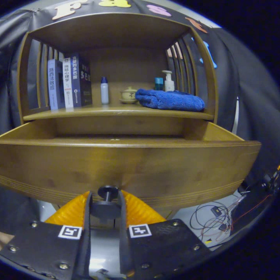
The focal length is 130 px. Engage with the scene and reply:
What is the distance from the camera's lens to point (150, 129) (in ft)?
1.445

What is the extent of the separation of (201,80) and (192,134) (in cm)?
20.7

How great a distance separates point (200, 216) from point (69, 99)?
2.246ft

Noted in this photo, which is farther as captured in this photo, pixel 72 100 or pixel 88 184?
pixel 72 100

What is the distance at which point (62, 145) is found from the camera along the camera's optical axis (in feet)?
0.366

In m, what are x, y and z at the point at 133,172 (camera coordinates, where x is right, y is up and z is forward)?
(-0.006, -0.039, 0.130)

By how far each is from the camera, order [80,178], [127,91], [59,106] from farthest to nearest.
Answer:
[127,91] > [59,106] > [80,178]

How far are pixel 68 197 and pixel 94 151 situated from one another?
0.303 ft

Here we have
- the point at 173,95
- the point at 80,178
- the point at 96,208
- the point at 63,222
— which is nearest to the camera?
the point at 63,222

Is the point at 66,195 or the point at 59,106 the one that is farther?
the point at 59,106

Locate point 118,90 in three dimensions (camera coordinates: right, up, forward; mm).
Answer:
(-92, 275, 571)

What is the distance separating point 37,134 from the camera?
0.262 m

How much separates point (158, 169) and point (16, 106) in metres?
0.688

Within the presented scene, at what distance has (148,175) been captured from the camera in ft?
0.441

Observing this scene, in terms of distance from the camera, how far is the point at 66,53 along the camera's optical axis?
1.414 ft

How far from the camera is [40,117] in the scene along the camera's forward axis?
248mm

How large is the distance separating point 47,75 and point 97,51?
31.0 cm

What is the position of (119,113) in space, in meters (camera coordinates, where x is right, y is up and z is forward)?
(-0.042, 0.067, 0.275)

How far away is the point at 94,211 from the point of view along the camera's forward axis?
9.8 centimetres

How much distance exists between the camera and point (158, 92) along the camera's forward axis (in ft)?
1.039

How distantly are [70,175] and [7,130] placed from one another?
1.935 ft

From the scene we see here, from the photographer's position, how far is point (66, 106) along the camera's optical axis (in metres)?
0.415

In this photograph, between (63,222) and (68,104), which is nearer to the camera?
(63,222)
